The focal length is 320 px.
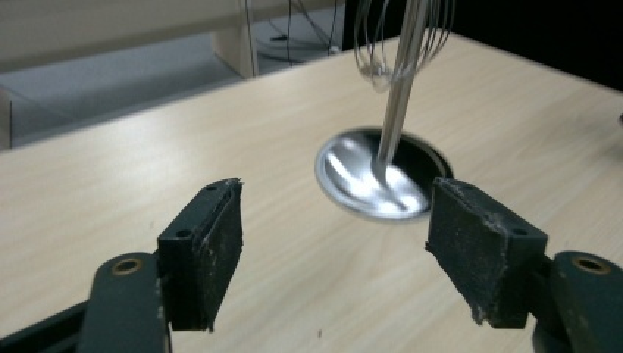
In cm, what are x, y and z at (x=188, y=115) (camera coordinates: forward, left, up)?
(41.5, 15.8, 7.9)

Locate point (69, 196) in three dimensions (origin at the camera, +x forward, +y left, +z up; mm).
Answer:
(306, 233, -20)

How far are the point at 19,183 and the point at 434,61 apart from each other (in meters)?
0.595

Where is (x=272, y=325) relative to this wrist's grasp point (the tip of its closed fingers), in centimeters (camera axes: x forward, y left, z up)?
(11.1, 3.7, -9.9)

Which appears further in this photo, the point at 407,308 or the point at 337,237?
the point at 337,237

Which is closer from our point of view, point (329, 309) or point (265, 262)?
point (329, 309)

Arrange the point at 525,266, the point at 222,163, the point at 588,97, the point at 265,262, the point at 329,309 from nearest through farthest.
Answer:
1. the point at 525,266
2. the point at 329,309
3. the point at 265,262
4. the point at 222,163
5. the point at 588,97

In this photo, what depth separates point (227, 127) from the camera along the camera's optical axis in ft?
1.307

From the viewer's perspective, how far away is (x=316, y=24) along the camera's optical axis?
1.978 metres

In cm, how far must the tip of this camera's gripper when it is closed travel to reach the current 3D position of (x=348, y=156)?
24.3

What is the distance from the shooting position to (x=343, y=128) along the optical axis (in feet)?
1.327

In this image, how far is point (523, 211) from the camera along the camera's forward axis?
1.024 feet

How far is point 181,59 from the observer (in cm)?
173.9

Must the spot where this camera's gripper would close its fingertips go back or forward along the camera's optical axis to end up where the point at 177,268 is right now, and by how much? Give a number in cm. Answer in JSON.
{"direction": "back", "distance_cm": 4.6}

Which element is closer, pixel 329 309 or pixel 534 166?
pixel 329 309

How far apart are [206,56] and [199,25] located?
1.678 ft

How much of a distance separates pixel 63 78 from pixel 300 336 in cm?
187.9

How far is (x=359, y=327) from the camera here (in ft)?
0.737

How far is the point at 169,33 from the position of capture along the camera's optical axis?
4.045ft

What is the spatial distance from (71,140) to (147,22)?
101.2 cm

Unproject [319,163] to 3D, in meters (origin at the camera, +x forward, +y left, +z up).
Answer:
(0.346, -0.011, 0.013)

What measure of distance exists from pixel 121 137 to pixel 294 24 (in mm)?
1927

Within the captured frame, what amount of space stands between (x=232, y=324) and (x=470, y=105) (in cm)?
41.8

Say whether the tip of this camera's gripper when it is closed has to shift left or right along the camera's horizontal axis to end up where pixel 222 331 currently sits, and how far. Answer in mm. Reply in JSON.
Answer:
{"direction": "left", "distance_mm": 71}

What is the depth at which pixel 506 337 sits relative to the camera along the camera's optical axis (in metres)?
0.222

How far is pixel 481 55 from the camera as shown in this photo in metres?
0.576

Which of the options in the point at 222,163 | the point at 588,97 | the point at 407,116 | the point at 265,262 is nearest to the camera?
the point at 265,262
